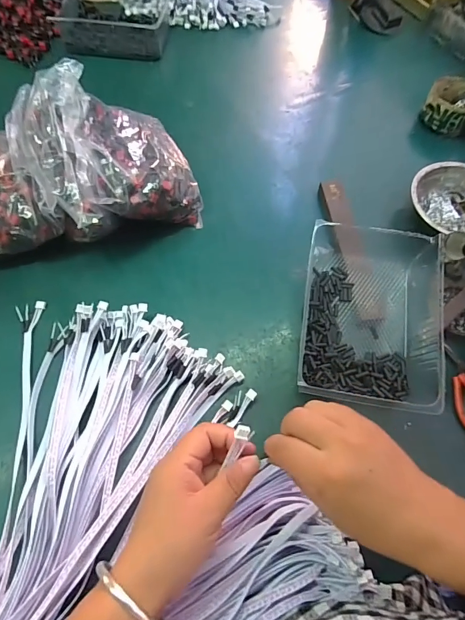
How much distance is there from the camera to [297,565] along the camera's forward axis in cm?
30.0

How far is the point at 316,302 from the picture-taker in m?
0.407

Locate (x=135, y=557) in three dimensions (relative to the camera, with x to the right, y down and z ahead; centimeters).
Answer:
(-6.2, 15.7, 24.6)

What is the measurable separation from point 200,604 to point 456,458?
10.64 inches

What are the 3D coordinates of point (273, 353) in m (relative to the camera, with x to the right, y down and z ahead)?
(0.045, 0.046, 0.406)

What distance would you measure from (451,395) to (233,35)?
0.692 meters

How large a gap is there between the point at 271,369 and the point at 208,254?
0.169m

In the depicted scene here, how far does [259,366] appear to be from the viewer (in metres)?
0.399

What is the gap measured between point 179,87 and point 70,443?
543mm

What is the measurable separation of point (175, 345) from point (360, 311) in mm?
206

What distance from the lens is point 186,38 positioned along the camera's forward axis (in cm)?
65.8

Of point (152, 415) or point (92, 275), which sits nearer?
point (152, 415)

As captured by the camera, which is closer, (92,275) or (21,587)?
(21,587)

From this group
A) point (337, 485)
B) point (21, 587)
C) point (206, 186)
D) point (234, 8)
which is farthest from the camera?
point (234, 8)

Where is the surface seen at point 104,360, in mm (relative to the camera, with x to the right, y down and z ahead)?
(-131, 51, 390)

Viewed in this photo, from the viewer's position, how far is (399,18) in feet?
2.150

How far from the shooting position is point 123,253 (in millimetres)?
469

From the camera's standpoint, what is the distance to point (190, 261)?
466 millimetres

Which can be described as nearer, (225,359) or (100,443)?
(100,443)

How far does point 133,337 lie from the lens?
392mm

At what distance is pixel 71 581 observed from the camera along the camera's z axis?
11.64 inches

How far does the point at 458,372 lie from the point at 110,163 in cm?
42.6

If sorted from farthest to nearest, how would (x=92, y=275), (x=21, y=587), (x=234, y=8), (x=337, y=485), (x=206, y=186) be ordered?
(x=234, y=8), (x=206, y=186), (x=92, y=275), (x=21, y=587), (x=337, y=485)
